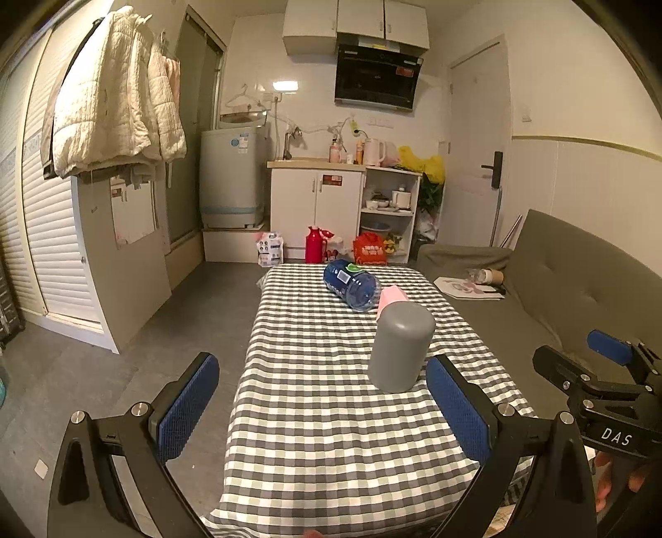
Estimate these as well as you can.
The camera is separated from point (x=353, y=124) by 1992 millimeters.
In this photo, of point (x=193, y=284) and point (x=156, y=271), the one closer to the camera is point (x=156, y=271).
Checking point (x=205, y=464) against point (x=213, y=330), the farther from the camera turns out to be point (x=213, y=330).
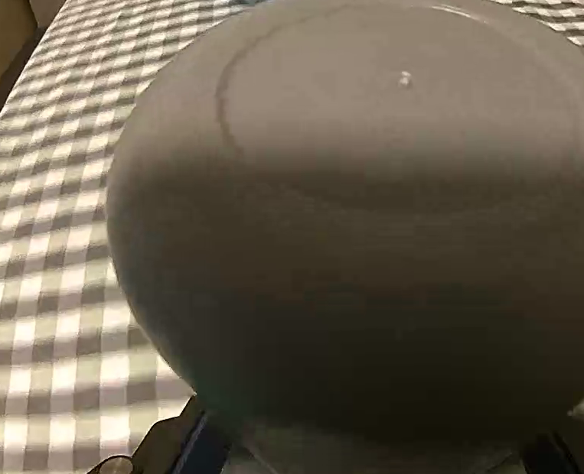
The camera is separated from point (x=282, y=254) by 48 millimeters.
In this photo, of point (x=40, y=330) and point (x=572, y=360), the one closer to the camera is point (x=572, y=360).
Checking point (x=327, y=17) against point (x=73, y=134), the farther from the camera turns out to be point (x=73, y=134).
